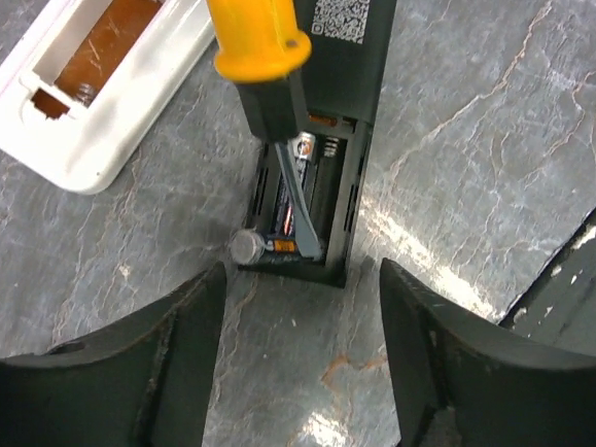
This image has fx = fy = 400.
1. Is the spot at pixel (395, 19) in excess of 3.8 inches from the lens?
Yes.
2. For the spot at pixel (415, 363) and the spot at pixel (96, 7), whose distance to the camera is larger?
spot at pixel (96, 7)
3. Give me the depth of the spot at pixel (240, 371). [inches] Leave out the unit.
6.0
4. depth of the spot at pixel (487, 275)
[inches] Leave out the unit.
6.3
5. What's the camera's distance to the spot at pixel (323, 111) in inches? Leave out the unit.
5.6
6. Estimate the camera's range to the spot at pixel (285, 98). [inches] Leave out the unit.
3.2
